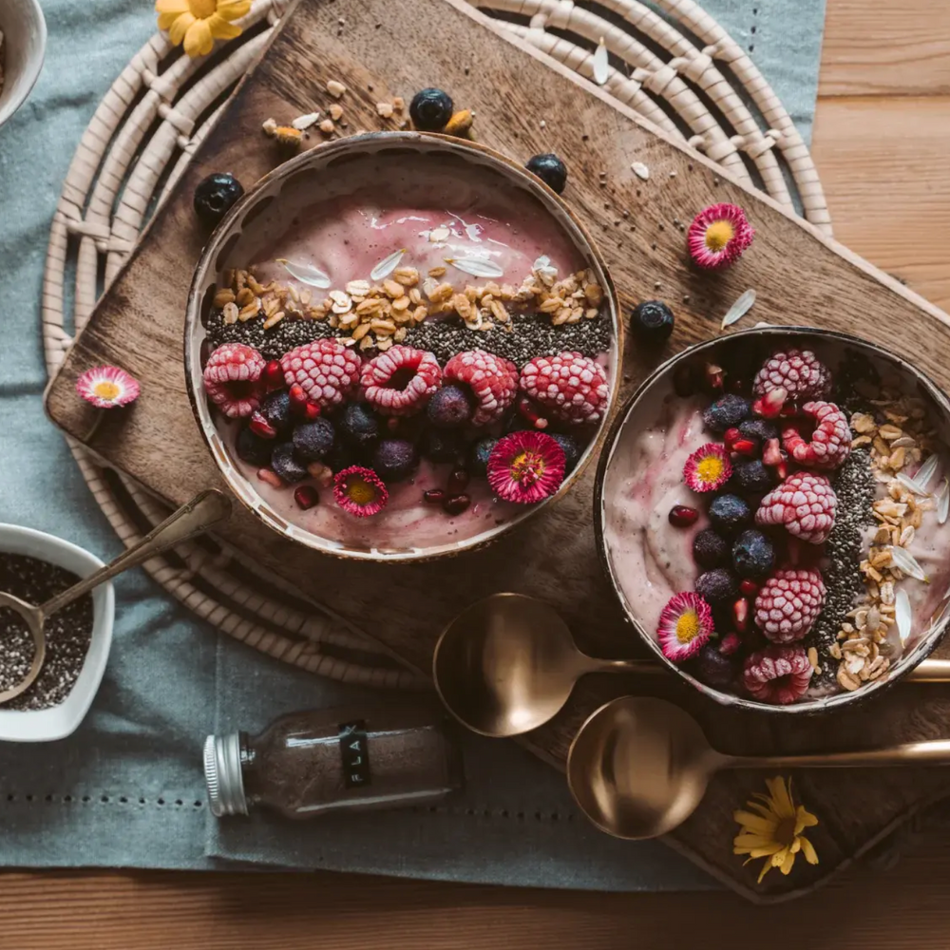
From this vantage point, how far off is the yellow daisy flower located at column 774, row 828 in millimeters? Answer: 518 mm.
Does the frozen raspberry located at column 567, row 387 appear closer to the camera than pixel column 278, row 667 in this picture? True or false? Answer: True.
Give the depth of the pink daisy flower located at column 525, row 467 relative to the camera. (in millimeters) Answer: 471 mm.
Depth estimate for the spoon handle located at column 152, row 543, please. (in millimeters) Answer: 504 mm.
